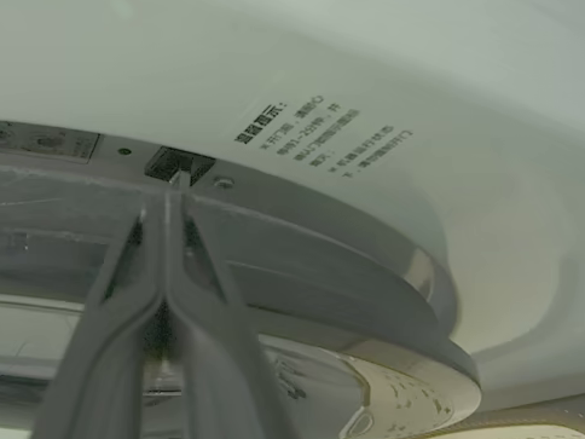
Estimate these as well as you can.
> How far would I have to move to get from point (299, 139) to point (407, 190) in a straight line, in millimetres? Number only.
50
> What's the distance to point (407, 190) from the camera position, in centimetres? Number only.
21.9
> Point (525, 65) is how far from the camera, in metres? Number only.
0.204
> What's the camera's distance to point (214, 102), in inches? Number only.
6.8
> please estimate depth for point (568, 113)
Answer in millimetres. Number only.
208
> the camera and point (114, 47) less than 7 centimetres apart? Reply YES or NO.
NO.
